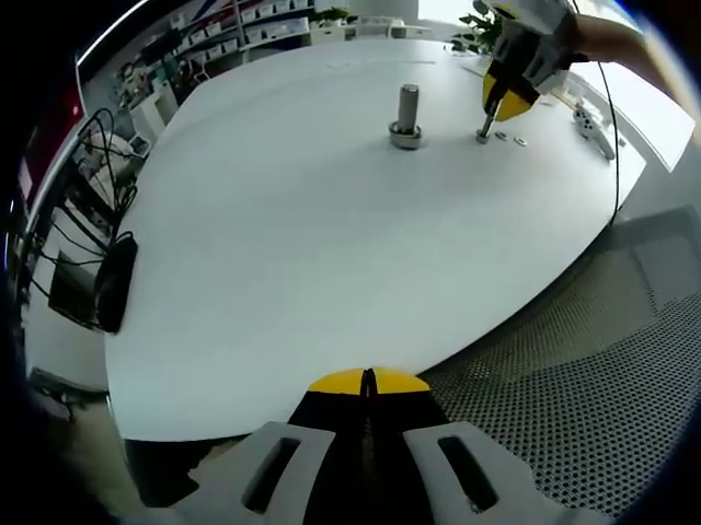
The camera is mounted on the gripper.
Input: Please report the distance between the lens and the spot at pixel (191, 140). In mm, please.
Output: That's 281 millimetres.
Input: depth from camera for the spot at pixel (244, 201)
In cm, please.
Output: It's roughly 19.5 centimetres from the lens.
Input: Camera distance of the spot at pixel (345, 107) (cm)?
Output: About 27.1 centimetres.
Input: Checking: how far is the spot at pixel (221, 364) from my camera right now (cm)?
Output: Estimated at 13.1 centimetres.
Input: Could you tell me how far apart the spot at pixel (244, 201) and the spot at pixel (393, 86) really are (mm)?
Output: Looks like 323 millimetres.
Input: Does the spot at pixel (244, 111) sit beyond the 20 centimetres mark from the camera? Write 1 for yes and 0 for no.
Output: 1
